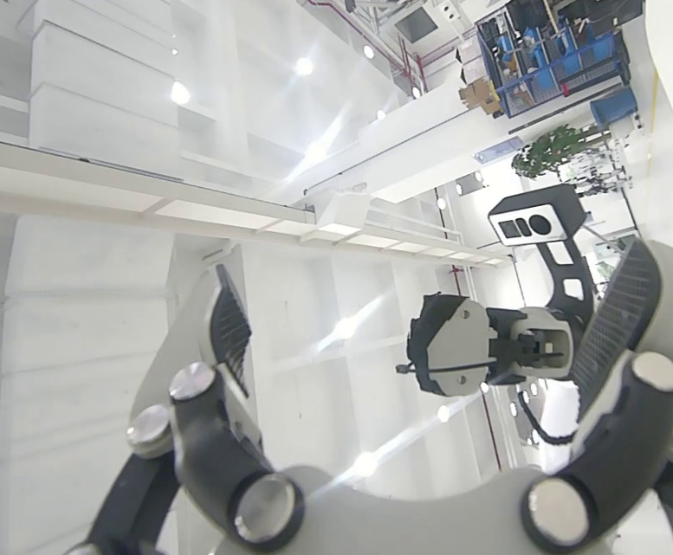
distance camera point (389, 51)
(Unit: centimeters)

About 661.1 cm

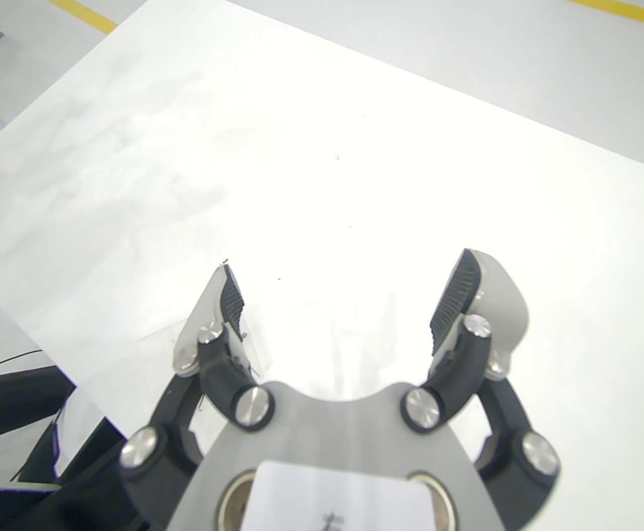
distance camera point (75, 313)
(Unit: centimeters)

About 28.1 cm

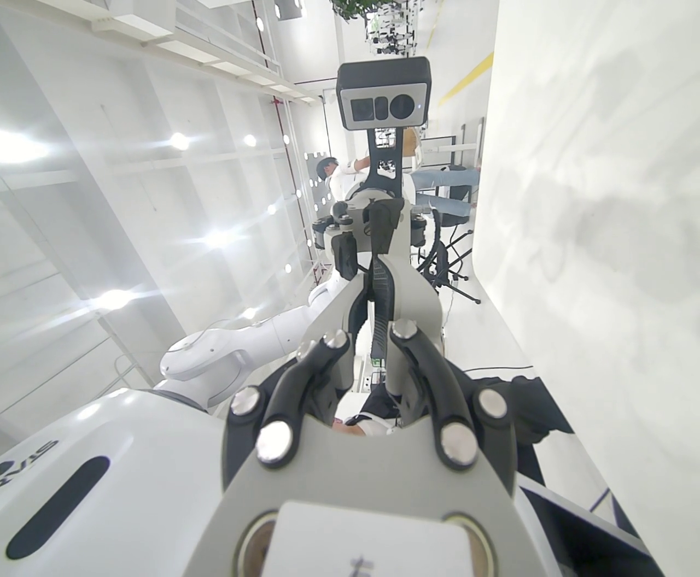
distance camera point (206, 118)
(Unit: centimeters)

About 457.8 cm

